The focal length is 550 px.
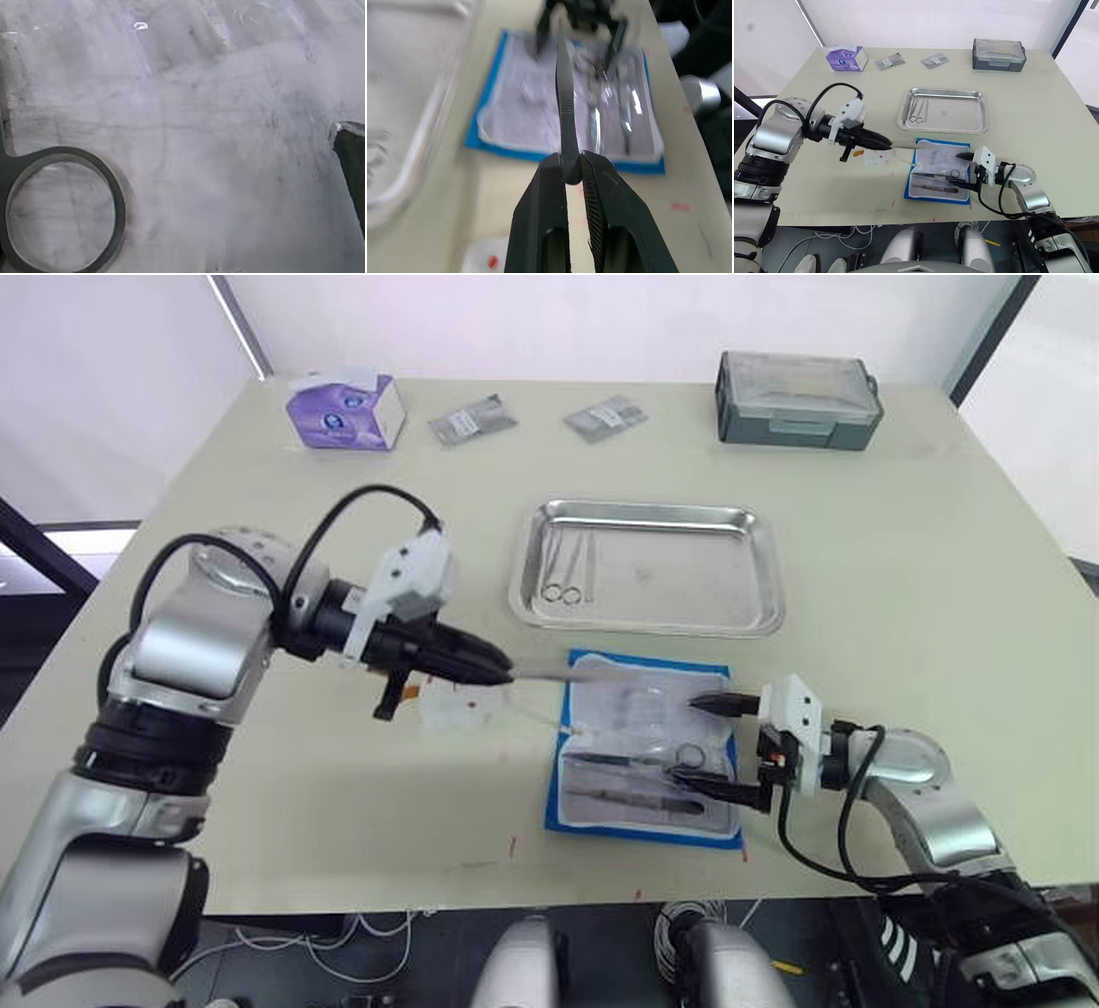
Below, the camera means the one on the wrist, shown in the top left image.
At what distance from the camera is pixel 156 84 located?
0.114m

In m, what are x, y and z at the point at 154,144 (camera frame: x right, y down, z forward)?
(-0.006, 0.001, 0.106)

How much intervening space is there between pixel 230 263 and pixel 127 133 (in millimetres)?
31

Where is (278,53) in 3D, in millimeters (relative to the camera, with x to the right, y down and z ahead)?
(20, -18, 119)

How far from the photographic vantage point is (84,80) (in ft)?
0.374

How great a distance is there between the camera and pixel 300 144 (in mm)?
109

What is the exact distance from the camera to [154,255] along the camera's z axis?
9.5cm

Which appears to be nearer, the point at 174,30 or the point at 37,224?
the point at 37,224

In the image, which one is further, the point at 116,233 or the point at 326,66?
the point at 326,66

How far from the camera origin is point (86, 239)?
0.096 meters

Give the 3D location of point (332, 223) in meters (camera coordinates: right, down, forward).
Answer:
(0.025, 0.015, 0.101)

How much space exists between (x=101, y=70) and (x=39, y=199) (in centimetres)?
3.2

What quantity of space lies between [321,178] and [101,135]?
0.042m

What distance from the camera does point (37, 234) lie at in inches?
3.77

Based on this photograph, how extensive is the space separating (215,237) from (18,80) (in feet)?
0.170

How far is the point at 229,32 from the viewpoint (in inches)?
4.79

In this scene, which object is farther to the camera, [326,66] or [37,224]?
[326,66]

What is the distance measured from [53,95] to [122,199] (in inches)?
1.09

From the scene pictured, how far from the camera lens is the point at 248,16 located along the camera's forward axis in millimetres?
126

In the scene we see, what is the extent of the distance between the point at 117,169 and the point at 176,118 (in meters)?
0.016

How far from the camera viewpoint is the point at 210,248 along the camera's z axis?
9.7 cm
